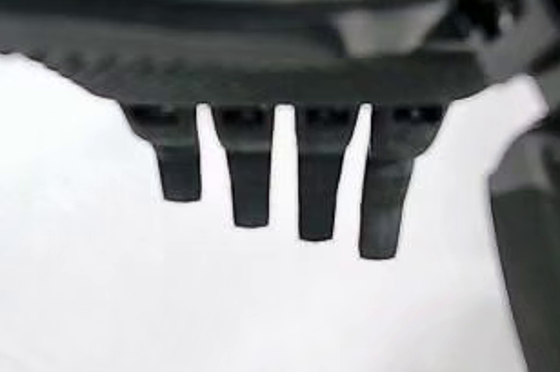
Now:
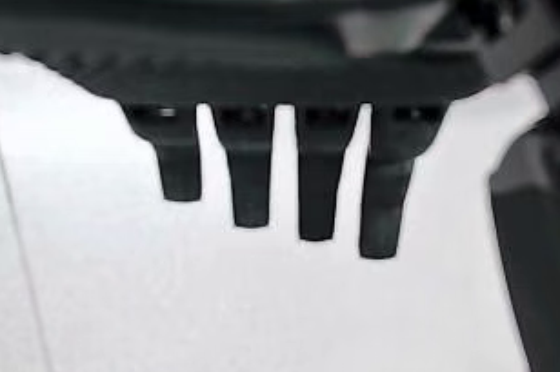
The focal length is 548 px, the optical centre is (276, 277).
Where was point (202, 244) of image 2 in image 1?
[42, 280]
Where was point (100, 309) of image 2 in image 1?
out of view
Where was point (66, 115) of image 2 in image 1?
out of view
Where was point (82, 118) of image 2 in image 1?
out of view
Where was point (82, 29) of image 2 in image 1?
on the gripper
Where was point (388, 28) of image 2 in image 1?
on the gripper
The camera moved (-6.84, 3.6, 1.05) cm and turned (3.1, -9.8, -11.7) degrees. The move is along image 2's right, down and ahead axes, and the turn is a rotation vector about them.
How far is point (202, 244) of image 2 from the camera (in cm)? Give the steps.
Same point in image 1: (42, 280)
Lens distortion: small
Without the rotation = (42, 280) rotated by (-3.1, 9.8, 11.7) degrees = (147, 273)
Disparity in x = 147 - 202 = -55 px
Pixels from centre = 147 - 276 = -129 px
Depth = (focal length * move right - pixels from centre * move ahead) / disparity = (548 * (-6.84) - (-129) * 1.05) / (-55) = (-3748.32 - (-135.45)) / (-55) = -3612.87 / (-55) = 65.7 cm
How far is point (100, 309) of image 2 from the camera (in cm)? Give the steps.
Same point in image 1: out of view, so can't triangulate
Depth ≈ 58.7 cm
